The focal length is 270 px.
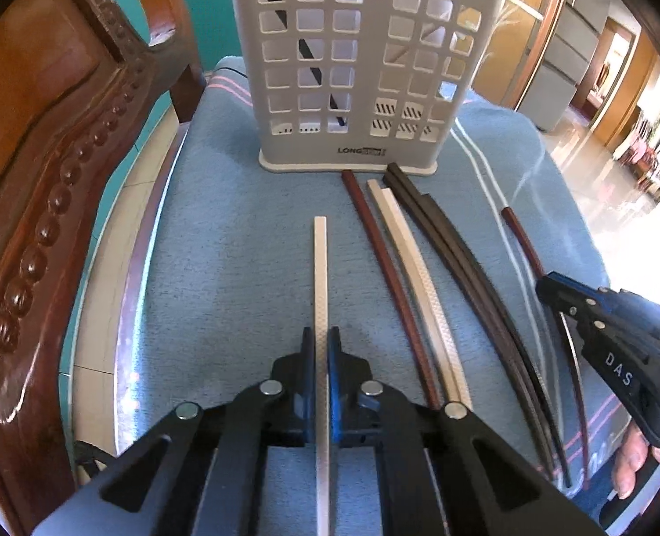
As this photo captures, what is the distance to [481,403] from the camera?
11.4 cm

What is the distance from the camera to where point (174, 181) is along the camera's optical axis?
13.6 centimetres

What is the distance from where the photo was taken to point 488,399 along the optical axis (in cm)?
11.5

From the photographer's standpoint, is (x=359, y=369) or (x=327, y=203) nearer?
(x=359, y=369)

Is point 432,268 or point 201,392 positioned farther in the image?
point 432,268

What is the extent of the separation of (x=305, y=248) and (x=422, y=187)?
9.8cm

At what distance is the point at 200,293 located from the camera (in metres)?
0.124

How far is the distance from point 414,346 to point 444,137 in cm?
13.8

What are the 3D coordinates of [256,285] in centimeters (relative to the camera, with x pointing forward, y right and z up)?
(13.6, -3.8, -0.9)

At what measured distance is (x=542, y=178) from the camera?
7.64 inches

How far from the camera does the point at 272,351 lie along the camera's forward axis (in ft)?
0.396

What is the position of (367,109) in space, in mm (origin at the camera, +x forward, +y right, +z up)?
(139, 23, 94)

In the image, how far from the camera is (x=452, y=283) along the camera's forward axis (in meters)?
0.146

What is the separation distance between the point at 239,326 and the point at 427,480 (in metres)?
0.106

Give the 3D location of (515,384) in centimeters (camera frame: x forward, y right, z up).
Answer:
(11.7, 10.7, -6.6)

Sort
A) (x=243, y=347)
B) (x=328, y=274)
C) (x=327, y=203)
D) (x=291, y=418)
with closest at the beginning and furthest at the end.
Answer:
(x=291, y=418) < (x=243, y=347) < (x=328, y=274) < (x=327, y=203)

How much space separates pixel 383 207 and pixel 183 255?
0.392 ft

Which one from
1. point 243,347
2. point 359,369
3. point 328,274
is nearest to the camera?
point 359,369

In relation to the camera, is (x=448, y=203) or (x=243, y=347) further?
(x=448, y=203)

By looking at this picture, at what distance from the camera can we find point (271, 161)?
17.5 cm

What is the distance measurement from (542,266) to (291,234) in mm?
181

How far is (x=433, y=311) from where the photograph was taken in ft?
0.438

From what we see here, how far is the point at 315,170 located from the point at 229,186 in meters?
0.060
